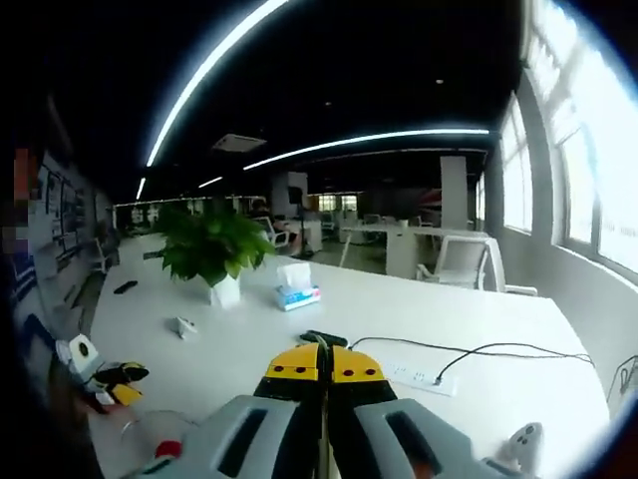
**Question:** Please determine how far apart the surface at [254, 141] and the surface at [298, 176] are.
[A] 3.30 meters
[B] 1.78 meters
**Answer:** [B]

**Question:** distance camera the surface at [257, 383]
[A] 0.33 meters
[B] 0.47 meters
**Answer:** [A]

**Question:** What depth would a depth sensor at the camera report for the surface at [327, 316]?
[A] 0.61 meters
[B] 0.93 meters
**Answer:** [A]

**Question:** From the camera, how far is the surface at [386, 322]?
[A] 0.57 meters
[B] 1.18 meters
**Answer:** [A]

